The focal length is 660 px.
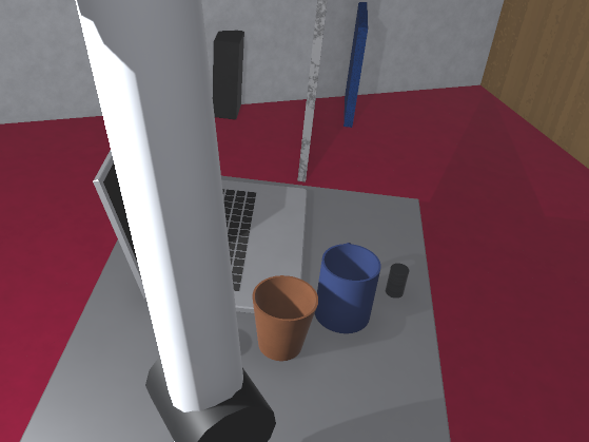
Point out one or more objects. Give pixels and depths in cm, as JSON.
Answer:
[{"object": "mug", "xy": [344, 295], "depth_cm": 89.1}, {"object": "cylinder", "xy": [396, 281], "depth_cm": 98.2}, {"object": "cup", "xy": [285, 305], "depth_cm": 90.6}]

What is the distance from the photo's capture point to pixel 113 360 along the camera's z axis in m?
0.85

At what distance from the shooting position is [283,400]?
82.8cm

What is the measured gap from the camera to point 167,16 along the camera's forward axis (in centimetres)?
35.4

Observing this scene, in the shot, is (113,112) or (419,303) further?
(419,303)

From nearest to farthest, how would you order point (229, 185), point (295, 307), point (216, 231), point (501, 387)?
point (216, 231)
point (295, 307)
point (229, 185)
point (501, 387)

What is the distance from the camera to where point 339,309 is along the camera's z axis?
90.7cm

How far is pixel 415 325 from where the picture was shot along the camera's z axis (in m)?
0.96

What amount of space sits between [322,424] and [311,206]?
1.538 feet

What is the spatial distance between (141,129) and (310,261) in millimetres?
686

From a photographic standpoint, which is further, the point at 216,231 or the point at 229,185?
the point at 229,185

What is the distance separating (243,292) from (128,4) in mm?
658

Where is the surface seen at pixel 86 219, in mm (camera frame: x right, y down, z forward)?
(-823, -4, 2604)

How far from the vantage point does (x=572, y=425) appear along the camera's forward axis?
6.554 ft

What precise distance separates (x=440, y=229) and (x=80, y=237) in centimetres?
145.9

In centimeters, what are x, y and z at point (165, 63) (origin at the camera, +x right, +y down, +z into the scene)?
(-7.2, -8.8, 36.9)

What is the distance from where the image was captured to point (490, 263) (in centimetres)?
261.4

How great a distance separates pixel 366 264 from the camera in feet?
3.10
